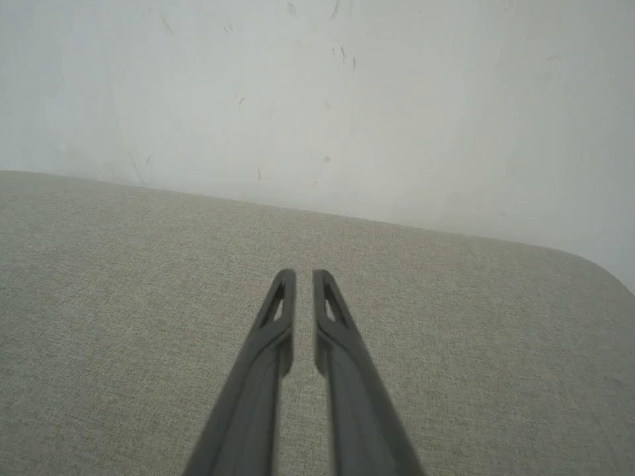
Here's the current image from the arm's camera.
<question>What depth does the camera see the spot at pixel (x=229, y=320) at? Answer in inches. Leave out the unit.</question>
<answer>10.9</answer>
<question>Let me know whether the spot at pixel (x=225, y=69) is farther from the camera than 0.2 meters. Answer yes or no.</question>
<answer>Yes.</answer>
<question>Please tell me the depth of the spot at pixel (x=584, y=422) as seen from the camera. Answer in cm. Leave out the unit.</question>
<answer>24.4</answer>
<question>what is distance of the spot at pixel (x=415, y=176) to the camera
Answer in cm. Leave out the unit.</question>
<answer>56.1</answer>
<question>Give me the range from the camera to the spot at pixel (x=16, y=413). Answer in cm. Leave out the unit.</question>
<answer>20.3</answer>
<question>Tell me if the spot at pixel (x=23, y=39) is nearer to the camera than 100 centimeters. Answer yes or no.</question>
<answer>Yes.</answer>
